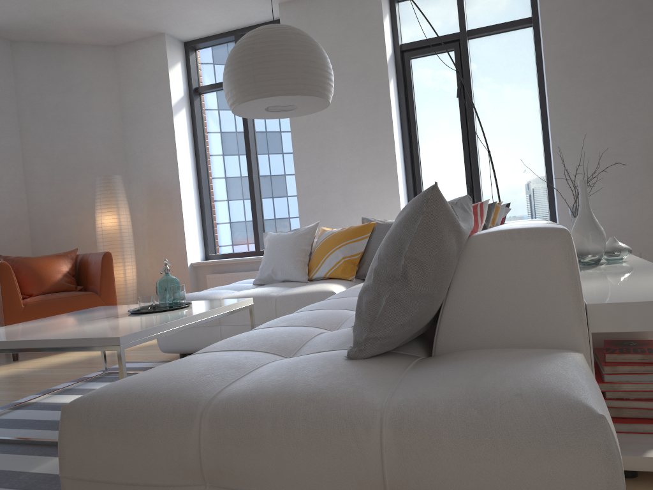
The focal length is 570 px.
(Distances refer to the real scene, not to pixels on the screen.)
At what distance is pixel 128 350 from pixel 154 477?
11.1 ft

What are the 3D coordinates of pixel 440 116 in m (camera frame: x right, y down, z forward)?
(1.09, -1.23, 5.40)

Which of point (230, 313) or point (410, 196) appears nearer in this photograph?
point (230, 313)

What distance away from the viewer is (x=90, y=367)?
3899 mm

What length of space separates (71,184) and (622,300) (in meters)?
5.59

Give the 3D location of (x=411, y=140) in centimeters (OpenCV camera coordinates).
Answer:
(83, -102, 548)

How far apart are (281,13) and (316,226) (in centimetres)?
237

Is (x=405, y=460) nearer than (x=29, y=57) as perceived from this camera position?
Yes

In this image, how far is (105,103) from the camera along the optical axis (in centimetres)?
603

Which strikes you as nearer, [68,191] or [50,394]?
[50,394]

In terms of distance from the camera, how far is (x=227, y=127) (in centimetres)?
619

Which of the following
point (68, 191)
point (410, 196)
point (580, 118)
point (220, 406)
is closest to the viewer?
point (220, 406)

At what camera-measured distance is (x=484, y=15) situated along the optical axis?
5.22 metres

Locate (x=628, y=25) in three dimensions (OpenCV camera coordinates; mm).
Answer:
(2357, -1715, 4414)

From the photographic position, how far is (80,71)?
234 inches

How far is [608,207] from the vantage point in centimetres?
452

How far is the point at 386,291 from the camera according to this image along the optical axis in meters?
1.42

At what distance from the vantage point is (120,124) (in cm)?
609

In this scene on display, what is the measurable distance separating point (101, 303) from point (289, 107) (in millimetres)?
2609

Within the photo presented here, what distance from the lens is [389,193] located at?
16.8 ft

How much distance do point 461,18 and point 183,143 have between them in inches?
120

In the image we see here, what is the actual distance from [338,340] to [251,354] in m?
0.27

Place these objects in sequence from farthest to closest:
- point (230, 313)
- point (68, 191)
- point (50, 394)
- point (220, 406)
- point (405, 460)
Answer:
point (68, 191)
point (50, 394)
point (230, 313)
point (220, 406)
point (405, 460)
